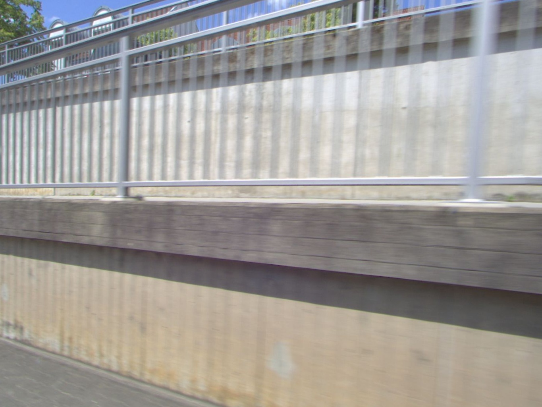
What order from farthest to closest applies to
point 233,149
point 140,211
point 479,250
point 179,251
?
point 233,149 > point 140,211 > point 179,251 > point 479,250

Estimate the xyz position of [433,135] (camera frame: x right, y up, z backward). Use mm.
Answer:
(2116, 852, -5309)

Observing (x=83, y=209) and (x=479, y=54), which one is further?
(x=83, y=209)

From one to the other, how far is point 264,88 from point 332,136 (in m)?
3.65

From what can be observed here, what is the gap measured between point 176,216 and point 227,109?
2.51ft

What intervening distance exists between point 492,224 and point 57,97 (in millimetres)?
3348

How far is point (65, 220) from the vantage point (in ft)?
10.2

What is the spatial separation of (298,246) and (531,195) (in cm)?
395

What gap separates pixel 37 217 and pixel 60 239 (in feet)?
1.27

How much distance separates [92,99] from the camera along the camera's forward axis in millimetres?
3153

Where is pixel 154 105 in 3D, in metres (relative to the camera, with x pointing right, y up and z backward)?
(-0.87, 0.71, -2.86)

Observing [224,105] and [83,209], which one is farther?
[83,209]

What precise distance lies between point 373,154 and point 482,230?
3971 mm

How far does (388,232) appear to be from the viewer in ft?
6.41

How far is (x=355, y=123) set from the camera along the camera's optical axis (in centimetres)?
576

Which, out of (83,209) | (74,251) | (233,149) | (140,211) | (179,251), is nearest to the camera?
(179,251)

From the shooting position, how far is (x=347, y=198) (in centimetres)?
585

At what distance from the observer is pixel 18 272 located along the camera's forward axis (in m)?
3.62

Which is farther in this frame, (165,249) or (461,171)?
(461,171)

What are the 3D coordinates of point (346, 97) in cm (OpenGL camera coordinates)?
(42, 58, -226)

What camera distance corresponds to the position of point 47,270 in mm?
3393

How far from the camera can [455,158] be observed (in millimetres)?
5197

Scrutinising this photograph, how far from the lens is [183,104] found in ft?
9.04
